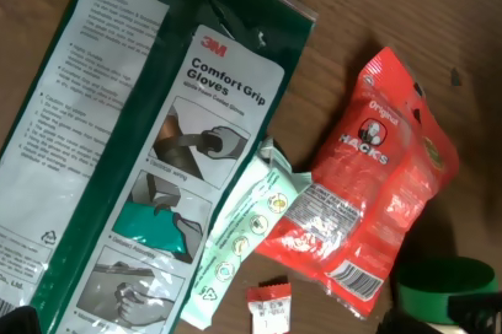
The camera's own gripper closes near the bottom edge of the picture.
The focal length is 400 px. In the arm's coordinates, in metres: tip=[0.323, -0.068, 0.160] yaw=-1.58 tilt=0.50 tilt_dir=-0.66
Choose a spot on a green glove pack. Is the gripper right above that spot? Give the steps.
Green glove pack: at (118, 177)
Spot straight below the gripper: (127, 233)
Gap right in the picture ≈ -0.004 m
Gap up in the picture ≈ 0.032 m
Picture right, in the arm's axes = (cos(yaw), sin(yaw)) = (cos(-1.58), sin(-1.58)) = (-0.009, -1.000)
Picture up, in the arm's axes = (-sin(yaw), cos(yaw)) = (1.000, -0.009)
Move = gap right · picture right + gap up · picture up = -0.004 · (-0.009, -1.000) + 0.032 · (1.000, -0.009) = (0.032, 0.004) m
Target = tip + move = (0.323, -0.068) + (0.032, 0.004) = (0.355, -0.064) m
Distance to move = √(0.032² + 0.004²) = 0.032 m
Lined up (within 0.02 m)? 0.032 ≥ 0.02, so no
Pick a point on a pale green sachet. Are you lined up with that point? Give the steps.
Pale green sachet: at (243, 237)
Spot straight below the gripper: (127, 233)
Gap right in the picture ≈ 0.073 m
Gap up in the picture ≈ -0.006 m
Picture right, in the arm's axes = (cos(yaw), sin(yaw)) = (cos(-1.58), sin(-1.58)) = (-0.009, -1.000)
Picture up, in the arm's axes = (-sin(yaw), cos(yaw)) = (1.000, -0.009)
Move = gap right · picture right + gap up · picture up = 0.073 · (-0.009, -1.000) + (-0.006) · (1.000, -0.009) = (-0.007, -0.073) m
Target = tip + move = (0.323, -0.068) + (-0.007, -0.073) = (0.316, -0.141) m
Distance to move = √((-0.007)² + (-0.073)²) = 0.073 m
Lined up (within 0.02 m)? 0.073 ≥ 0.02, so no
